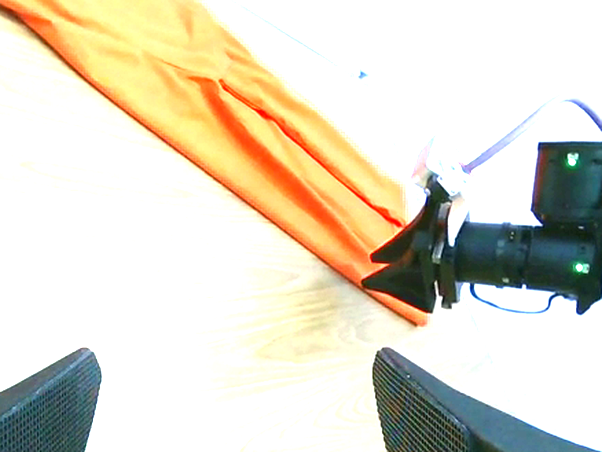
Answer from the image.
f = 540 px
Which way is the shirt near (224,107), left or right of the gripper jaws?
left
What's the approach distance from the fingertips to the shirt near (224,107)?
14.8 in
